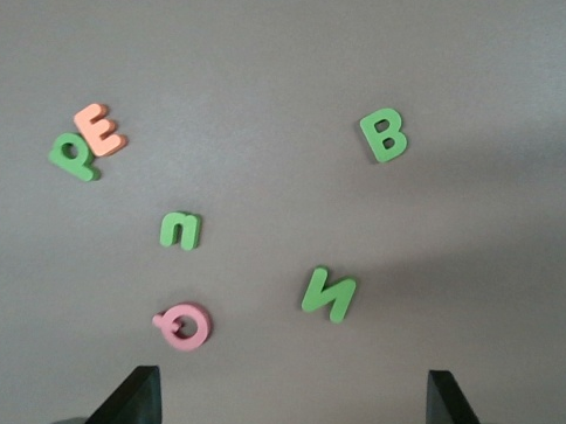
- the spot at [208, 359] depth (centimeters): 32.5
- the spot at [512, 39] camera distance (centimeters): 27.6
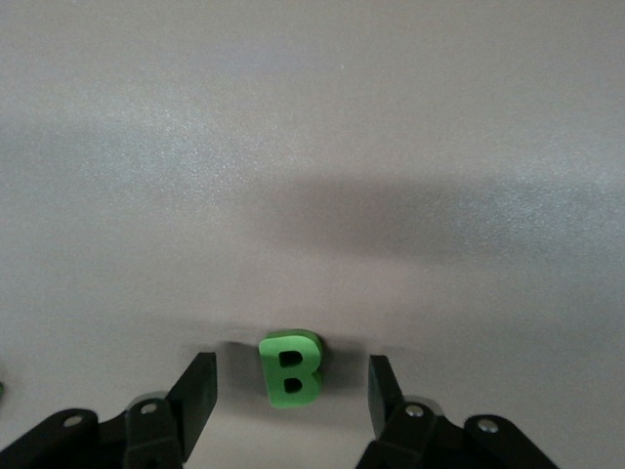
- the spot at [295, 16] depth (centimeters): 14.6
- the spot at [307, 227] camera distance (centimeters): 15.7
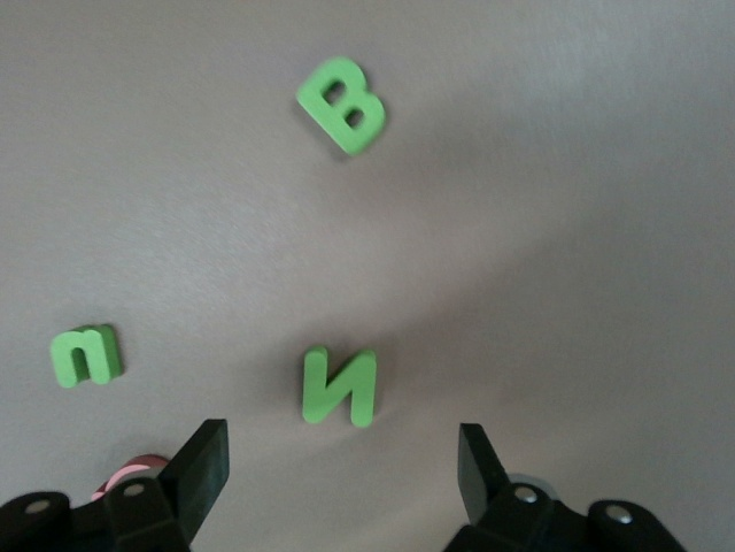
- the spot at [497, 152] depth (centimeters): 17.5
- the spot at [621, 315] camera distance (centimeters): 18.5
